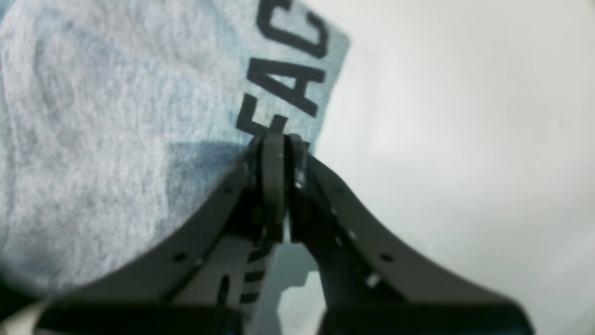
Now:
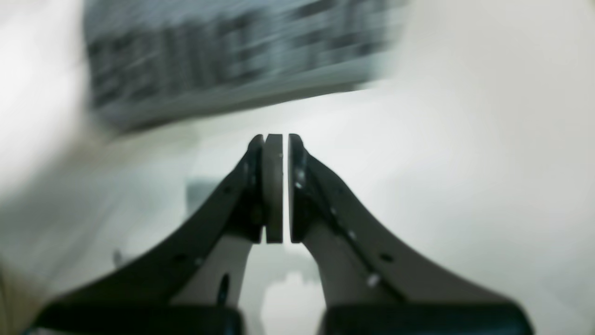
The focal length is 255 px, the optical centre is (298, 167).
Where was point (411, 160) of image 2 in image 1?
[414, 226]
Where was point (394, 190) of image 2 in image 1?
hidden
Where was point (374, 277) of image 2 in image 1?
on the gripper
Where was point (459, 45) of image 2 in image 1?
[482, 79]
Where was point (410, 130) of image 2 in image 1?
[413, 188]
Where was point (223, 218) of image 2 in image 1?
on the gripper
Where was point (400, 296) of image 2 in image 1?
on the gripper
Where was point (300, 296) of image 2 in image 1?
out of view
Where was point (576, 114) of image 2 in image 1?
out of view
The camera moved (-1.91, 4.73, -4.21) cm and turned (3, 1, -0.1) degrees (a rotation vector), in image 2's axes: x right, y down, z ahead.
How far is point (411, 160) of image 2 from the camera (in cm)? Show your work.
Match in image 1: (414, 226)
Lens distortion: small
Without the rotation = (414, 226) rotated by (-3, -1, 0.1) degrees = (410, 240)
Shift in y = 240 - 160 = 80 px
Pixels from centre = 240 - 167 = 73 px
Depth = (focal length * move down - pixels from centre * move ahead) / shift = (255 * 4.73 - 73 * (-4.21)) / 80 = (1206.15 - (-307.33)) / 80 = 1513.48 / 80 = 18.9 cm
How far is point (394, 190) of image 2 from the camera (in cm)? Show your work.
Match in image 1: hidden, so can't triangulate
Estimated depth ≈ 19.3 cm
